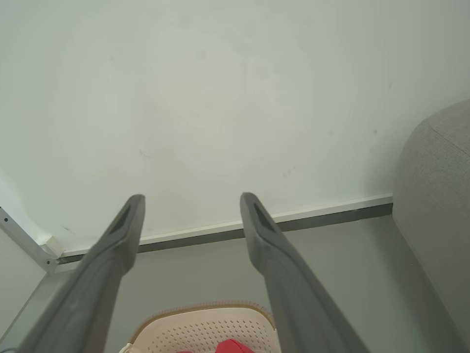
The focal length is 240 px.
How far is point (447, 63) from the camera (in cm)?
40.6
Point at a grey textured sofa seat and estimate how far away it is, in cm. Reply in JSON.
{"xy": [454, 182], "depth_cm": 28.8}
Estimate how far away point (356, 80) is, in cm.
44.8
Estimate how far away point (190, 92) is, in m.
0.516
